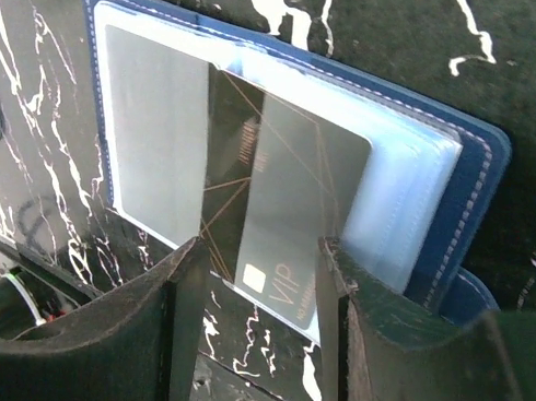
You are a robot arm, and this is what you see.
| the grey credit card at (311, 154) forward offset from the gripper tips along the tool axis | 1.6cm |
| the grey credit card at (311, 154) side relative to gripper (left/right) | right |
